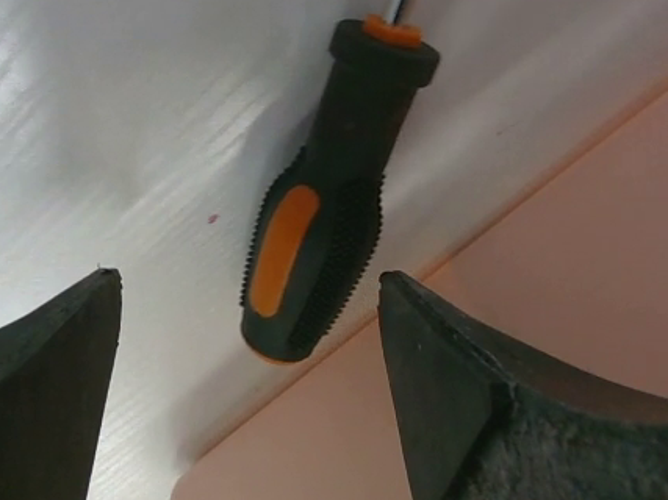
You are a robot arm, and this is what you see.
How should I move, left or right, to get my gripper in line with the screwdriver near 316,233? In this image, the screwdriver near 316,233 sits on the gripper's right.
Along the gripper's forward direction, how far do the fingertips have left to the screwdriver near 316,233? Along the tool axis, the screwdriver near 316,233 sits beyond the tool tip by 10 mm.
